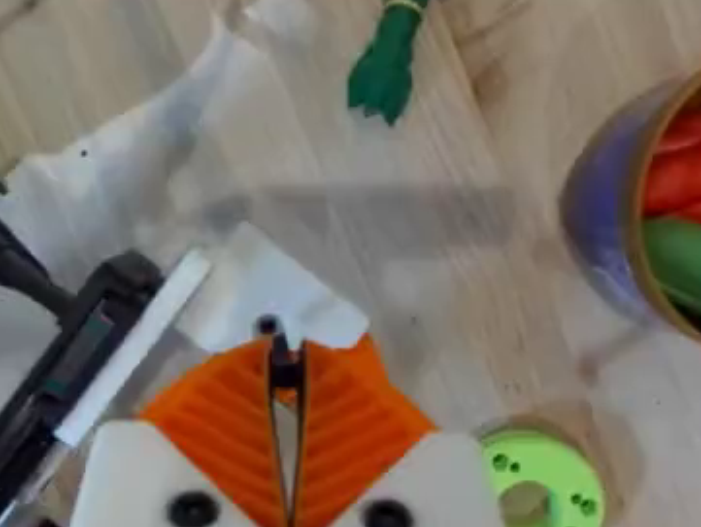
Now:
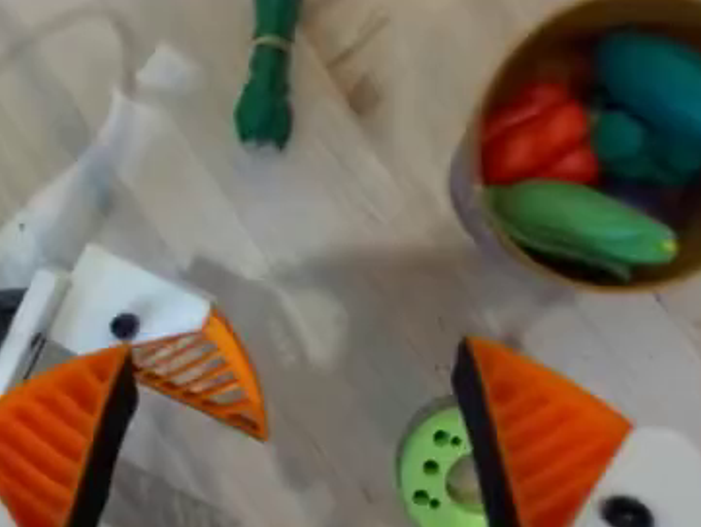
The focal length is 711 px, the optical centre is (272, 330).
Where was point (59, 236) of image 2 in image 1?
[125, 174]
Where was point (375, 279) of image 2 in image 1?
[460, 282]
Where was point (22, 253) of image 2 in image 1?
[79, 186]
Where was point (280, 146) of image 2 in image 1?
[390, 119]
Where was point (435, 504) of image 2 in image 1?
hidden
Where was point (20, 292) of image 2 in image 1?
[147, 267]
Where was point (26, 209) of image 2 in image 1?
[92, 135]
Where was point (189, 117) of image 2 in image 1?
[295, 68]
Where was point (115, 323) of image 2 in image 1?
[261, 322]
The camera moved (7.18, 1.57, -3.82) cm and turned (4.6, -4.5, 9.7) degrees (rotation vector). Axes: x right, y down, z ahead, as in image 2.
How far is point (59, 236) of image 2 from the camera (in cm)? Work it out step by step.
Same point in image 1: (125, 174)
Lens distortion: small
With the camera's turn undone = (125, 174) rotated by (-4.6, 4.5, -9.7) degrees = (165, 256)
Parallax in x = 165 - 59 = 106 px
Pixels from centre = 165 - 272 = -107 px
Depth = (focal length * move right - pixels from centre * move ahead) / parallax = (711 * 7.18 - (-107) * (-3.82)) / 106 = (5104.98 - 408.74) / 106 = 4696.24 / 106 = 44.3 cm
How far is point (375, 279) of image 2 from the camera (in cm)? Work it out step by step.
Same point in image 1: (460, 282)
Lens distortion: small
With the camera's turn undone = (460, 282) rotated by (-4.6, 4.5, -9.7) degrees = (514, 302)
Parallax in x = 514 - 375 = 139 px
Pixels from centre = 514 - 272 = 242 px
Depth = (focal length * move right - pixels from centre * move ahead) / parallax = (711 * 7.18 - 242 * (-3.82)) / 139 = (5104.98 - (-924.44)) / 139 = 6029.42 / 139 = 43.4 cm
